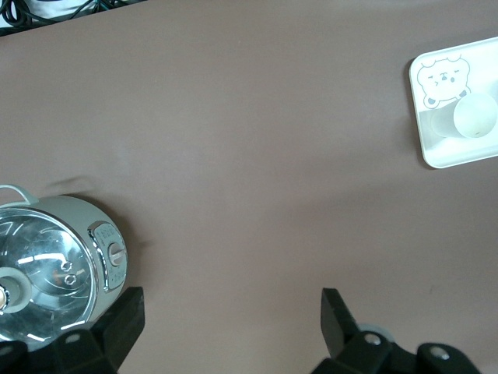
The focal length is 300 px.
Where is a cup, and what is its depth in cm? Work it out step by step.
Location: (474, 117)
Endpoints: (464, 97), (464, 137)
Apparent size = 137 - 97 = 40 px
Physical size ≈ 6.7 cm
Depth = focal length × physical size / apparent size = 300 × 6.7 / 40 = 50.2 cm
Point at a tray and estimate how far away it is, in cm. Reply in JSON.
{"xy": [436, 151], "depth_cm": 58.7}
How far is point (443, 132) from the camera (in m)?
0.562
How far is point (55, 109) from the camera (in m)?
0.577
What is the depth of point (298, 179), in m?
0.594
